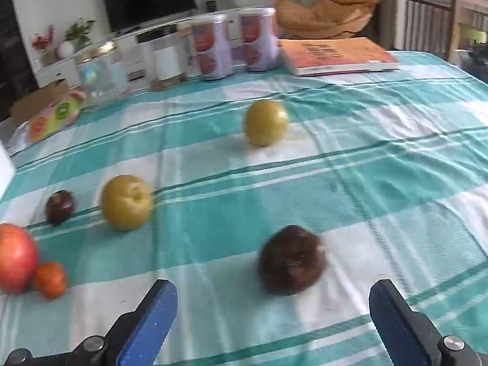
[request] Were the photo reflected across its horizontal midline, where would the dark round fruit at pixel (60, 205) end up, left or right?
1: right
2: left
[reply] 2
[request] If this image were projected onto a thin translucent screen, which side of the yellow-green fruit at pixel (266, 124) would the dark round fruit at pixel (60, 205) seem to be on, left or right, to someone standing beside the projector?
1: left
2: right
[reply] 1
